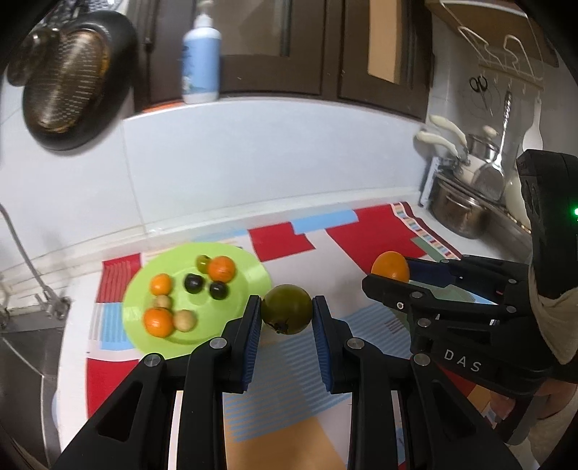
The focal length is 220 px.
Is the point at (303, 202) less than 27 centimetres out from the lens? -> no
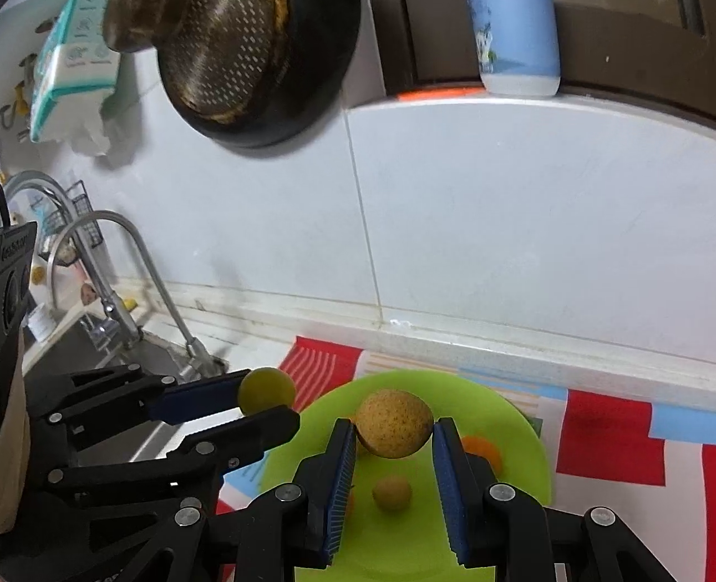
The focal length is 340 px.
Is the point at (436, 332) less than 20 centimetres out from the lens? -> no
